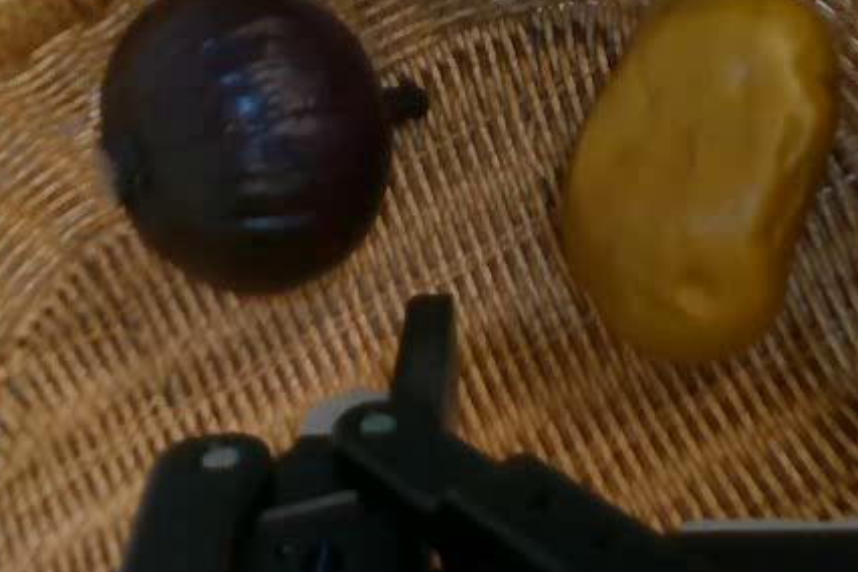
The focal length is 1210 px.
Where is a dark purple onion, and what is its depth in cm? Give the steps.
Position in the image: (248, 129)
Edge pixels: (114, 51), (374, 214)
Apparent span = √((374 − 114)² + (214 − 51)²) = 307 px
Real span ≈ 7.5 cm
Depth = focal length × real span / apparent span = 1210 × 7.5 / 307 = 29.6 cm
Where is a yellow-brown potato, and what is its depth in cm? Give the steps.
Position in the image: (701, 170)
Edge pixels: (580, 130), (808, 204)
Apparent span = √((808 − 580)² + (204 − 130)²) = 240 px
Real span ≈ 5.6 cm
Depth = focal length × real span / apparent span = 1210 × 5.6 / 240 = 28.2 cm
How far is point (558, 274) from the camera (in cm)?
33.3
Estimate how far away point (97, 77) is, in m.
0.335
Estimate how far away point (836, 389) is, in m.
0.309
